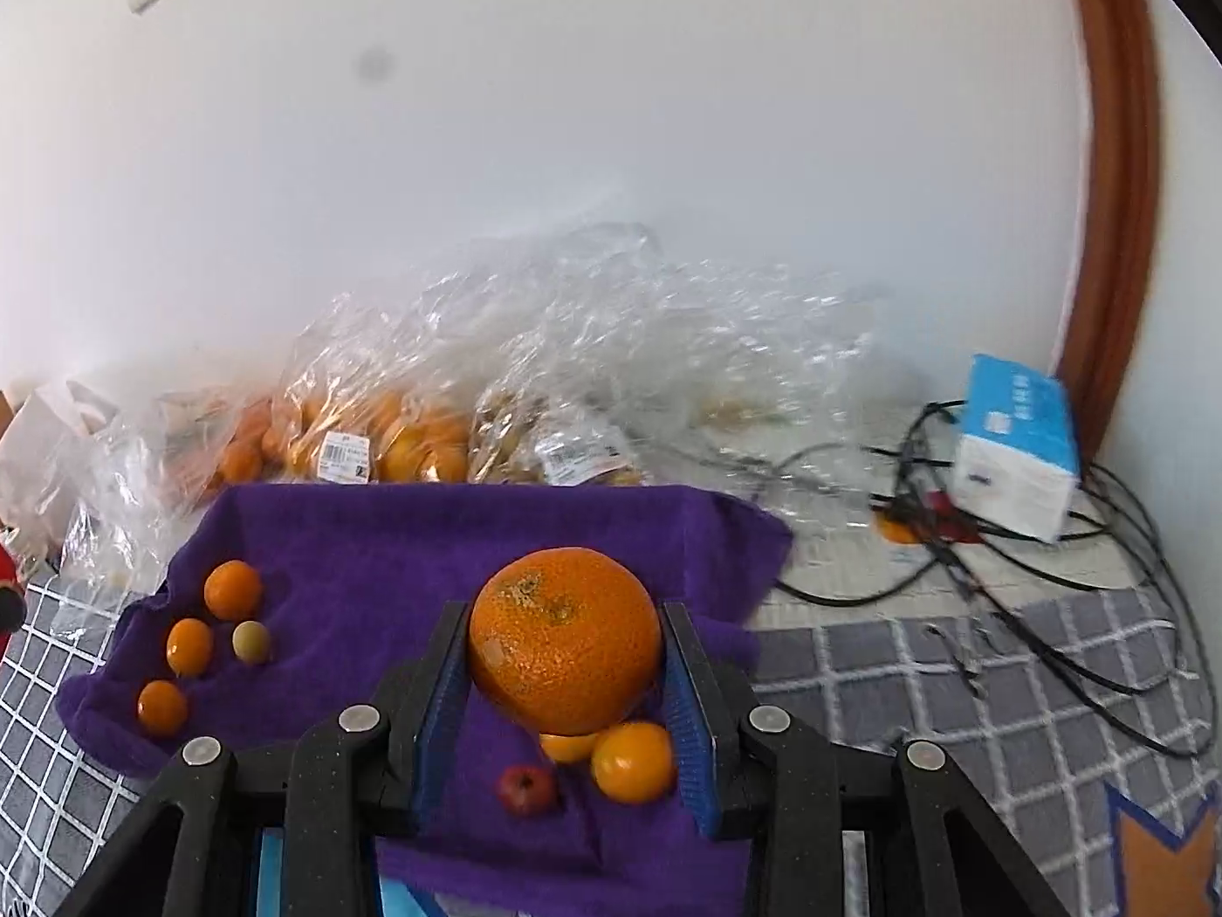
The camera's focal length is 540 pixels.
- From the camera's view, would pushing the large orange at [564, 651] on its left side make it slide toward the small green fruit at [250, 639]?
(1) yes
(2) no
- (2) no
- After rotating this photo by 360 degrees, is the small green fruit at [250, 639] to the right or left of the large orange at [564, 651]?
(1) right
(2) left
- (2) left
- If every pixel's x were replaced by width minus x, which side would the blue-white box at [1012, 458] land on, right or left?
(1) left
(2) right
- (1) left
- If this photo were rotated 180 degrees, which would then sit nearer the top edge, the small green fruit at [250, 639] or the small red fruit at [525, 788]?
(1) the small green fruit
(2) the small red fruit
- (2) the small red fruit
